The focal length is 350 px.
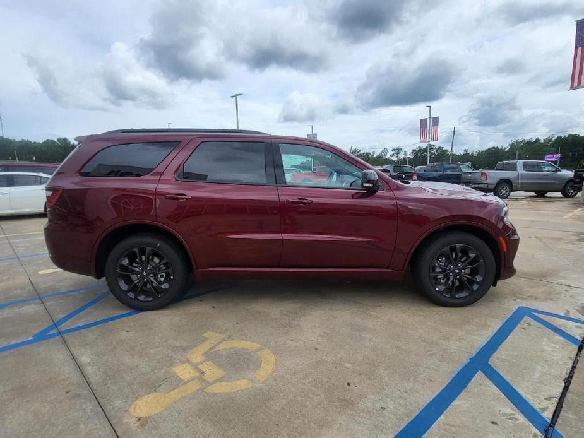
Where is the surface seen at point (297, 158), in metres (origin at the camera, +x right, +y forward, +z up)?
(0.06, 3.56, 0.62)

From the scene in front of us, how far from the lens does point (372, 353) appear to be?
270cm

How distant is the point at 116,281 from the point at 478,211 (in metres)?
3.64

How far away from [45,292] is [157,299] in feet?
5.72

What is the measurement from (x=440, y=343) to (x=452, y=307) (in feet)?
2.69

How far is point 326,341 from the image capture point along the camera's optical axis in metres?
2.90

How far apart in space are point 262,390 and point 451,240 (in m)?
2.30

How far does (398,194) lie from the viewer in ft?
11.2

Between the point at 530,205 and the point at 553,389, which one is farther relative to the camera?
the point at 530,205

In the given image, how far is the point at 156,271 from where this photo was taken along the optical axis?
346cm

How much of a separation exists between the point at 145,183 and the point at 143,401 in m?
1.96

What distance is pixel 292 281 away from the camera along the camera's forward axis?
440 centimetres

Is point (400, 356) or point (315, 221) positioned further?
point (315, 221)

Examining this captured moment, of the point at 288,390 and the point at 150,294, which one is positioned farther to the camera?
the point at 150,294

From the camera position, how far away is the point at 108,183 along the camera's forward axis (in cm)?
337

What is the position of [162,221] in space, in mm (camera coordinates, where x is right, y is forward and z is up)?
(-1245, 3330, -21)

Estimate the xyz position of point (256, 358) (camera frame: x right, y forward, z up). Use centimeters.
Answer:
(-28, 265, -107)

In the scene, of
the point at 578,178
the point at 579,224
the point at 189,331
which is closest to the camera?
the point at 189,331

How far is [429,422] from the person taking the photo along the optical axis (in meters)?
2.00

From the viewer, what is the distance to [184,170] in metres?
3.42

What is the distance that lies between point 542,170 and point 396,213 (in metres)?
15.4

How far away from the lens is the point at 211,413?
209 centimetres

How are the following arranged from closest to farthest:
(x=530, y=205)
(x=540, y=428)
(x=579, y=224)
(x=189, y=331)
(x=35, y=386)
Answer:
(x=540, y=428)
(x=35, y=386)
(x=189, y=331)
(x=579, y=224)
(x=530, y=205)
